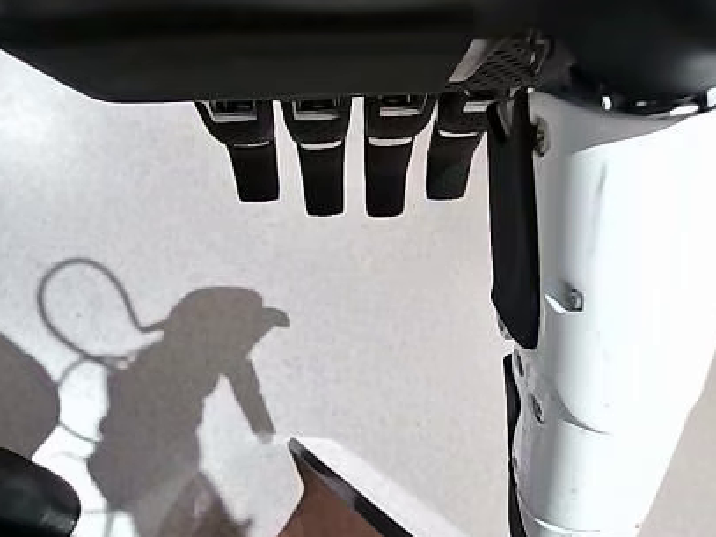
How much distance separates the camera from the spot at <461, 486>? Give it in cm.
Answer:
61.0 centimetres
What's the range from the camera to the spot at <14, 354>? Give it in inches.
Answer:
19.2 inches
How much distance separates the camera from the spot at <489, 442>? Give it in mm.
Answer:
638 millimetres
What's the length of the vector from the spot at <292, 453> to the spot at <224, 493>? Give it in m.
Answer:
0.072 metres
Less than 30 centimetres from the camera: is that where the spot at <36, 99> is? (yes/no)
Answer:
no
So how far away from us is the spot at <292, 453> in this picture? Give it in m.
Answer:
0.553 metres
